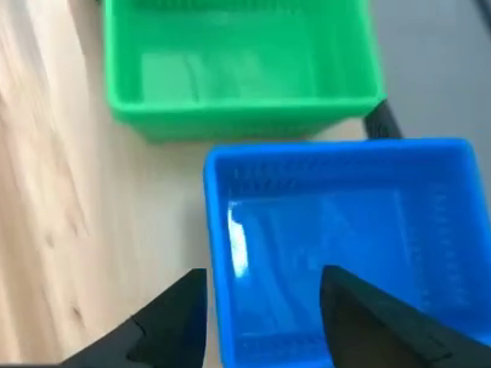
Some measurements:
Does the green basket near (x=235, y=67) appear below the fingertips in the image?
No.
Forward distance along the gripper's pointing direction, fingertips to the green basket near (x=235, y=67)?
~35.5 centimeters.
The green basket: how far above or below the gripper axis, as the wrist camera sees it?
Up 5.7 centimeters.
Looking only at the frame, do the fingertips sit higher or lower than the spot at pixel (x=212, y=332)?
Higher.
